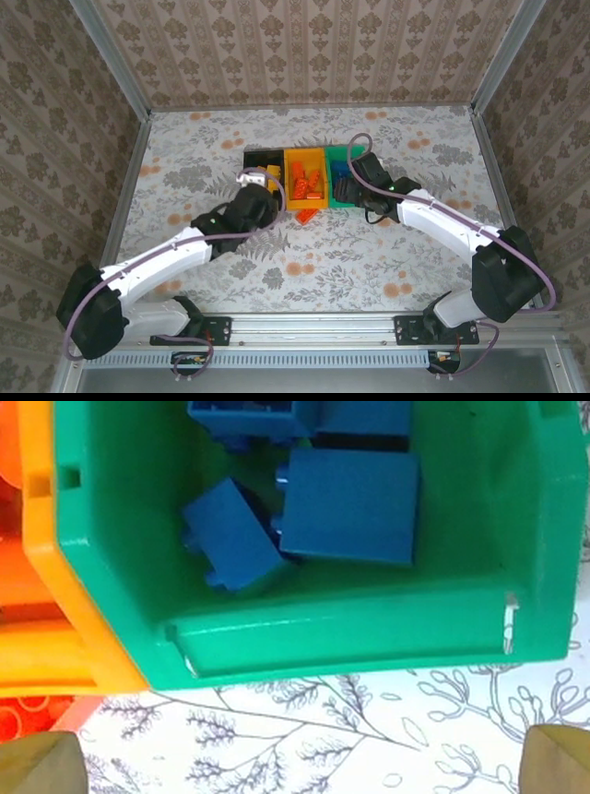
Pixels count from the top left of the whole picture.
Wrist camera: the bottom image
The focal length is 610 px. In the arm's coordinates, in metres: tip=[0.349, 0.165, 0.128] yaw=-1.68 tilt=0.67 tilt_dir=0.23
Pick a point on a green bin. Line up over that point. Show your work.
Green bin: pixel (323, 636)
Where the gripper would land: (387, 692)
Error right in the picture ≈ -0.012 m
Error up in the picture ≈ 0.018 m
Picture right, in the arm's axes = (cos(yaw), sin(yaw)) = (cos(-1.68), sin(-1.68)) = (-0.109, -0.994)
Picture up, in the arm's axes = (-sin(yaw), cos(yaw)) = (0.994, -0.109)
Move = error right × picture right + error up × picture up = -0.012 × (-0.109, -0.994) + 0.018 × (0.994, -0.109) = (0.019, 0.010) m
Goal = tip + move = (0.349, 0.165) + (0.019, 0.010) = (0.368, 0.175) m
Distance to move = √(0.019² + 0.010²) = 0.021 m
Already lined up (within 0.02 m)? 0.021 ≥ 0.02, so no
